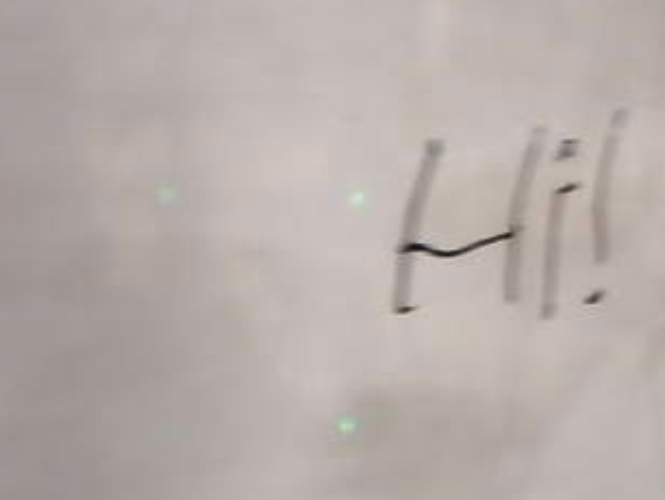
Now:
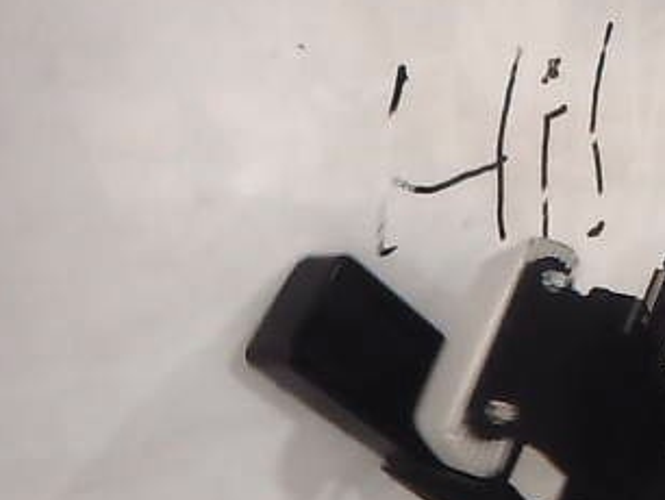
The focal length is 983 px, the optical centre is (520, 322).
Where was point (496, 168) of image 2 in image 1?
[510, 237]
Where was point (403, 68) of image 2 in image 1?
[429, 145]
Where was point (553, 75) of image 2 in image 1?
[565, 154]
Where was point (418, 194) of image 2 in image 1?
[436, 258]
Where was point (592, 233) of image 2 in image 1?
[595, 299]
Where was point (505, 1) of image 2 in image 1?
[529, 85]
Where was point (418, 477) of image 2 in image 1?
moved
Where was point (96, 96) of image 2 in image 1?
[157, 156]
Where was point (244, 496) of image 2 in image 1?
out of view
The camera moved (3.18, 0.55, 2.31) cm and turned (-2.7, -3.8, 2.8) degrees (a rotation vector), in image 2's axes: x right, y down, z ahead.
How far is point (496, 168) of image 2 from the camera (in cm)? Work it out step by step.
In image 1: (510, 237)
Lens distortion: small
Without the rotation = (510, 237) rotated by (2.7, 3.8, -2.8) degrees = (570, 189)
Disparity in x = 570 - 496 = 74 px
Pixels from centre = 570 - 520 = 50 px
Depth = (focal length * move right - pixels from centre * move ahead) / disparity = (983 * 3.18 - 50 * 2.31) / 74 = (3125.94 - 115.5) / 74 = 3010.44 / 74 = 40.7 cm
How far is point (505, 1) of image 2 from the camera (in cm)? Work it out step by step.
In image 1: (529, 85)
Lens distortion: small
Without the rotation = (529, 85) rotated by (2.7, 3.8, -2.8) degrees = (582, 33)
Disparity in x = 582 - 505 = 77 px
Pixels from centre = 582 - 520 = 62 px
Depth = (focal length * move right - pixels from centre * move ahead) / disparity = (983 * 3.18 - 62 * 2.31) / 77 = (3125.94 - 143.22) / 77 = 2982.72 / 77 = 38.7 cm
